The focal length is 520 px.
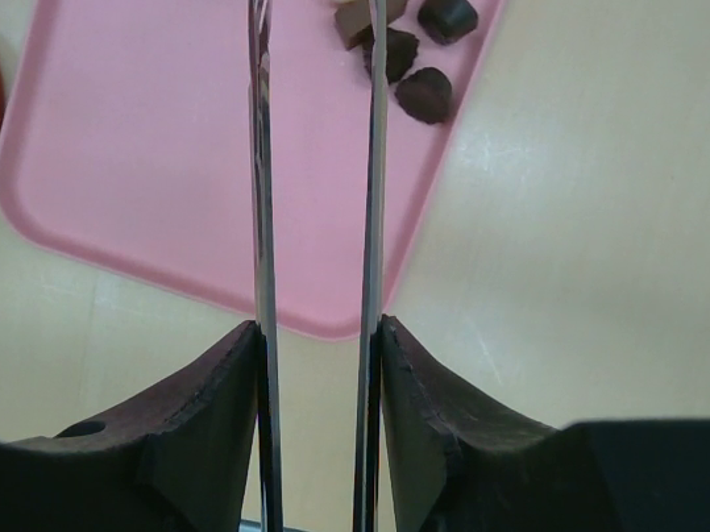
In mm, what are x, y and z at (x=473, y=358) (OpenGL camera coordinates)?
(69, -54, -307)

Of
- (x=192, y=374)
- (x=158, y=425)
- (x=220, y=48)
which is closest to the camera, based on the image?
(x=158, y=425)

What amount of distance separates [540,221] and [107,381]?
0.264 metres

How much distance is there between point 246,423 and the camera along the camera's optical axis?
4.65 inches

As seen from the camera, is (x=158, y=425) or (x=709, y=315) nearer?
(x=158, y=425)

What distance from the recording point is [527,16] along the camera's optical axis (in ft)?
0.908

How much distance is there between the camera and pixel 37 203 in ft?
0.902

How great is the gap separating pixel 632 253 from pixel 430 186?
0.410ft

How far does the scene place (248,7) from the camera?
0.868 ft

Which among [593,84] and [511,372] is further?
[511,372]

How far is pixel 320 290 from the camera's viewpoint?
29.3cm

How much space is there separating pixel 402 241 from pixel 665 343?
0.170 m

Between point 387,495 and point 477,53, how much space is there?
0.261m

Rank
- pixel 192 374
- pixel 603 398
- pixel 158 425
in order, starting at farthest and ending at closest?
pixel 603 398 > pixel 192 374 > pixel 158 425

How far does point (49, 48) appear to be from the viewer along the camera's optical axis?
262 millimetres

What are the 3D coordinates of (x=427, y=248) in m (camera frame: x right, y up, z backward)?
(0.040, 0.010, -0.294)

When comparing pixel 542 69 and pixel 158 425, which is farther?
pixel 542 69

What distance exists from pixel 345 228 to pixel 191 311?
9.9 cm

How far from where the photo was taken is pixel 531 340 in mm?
307

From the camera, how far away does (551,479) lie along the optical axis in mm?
37

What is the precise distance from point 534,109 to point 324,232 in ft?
0.433

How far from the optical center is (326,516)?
1.051ft

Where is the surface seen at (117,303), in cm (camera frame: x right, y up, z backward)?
(-13.4, -2.1, -28.9)
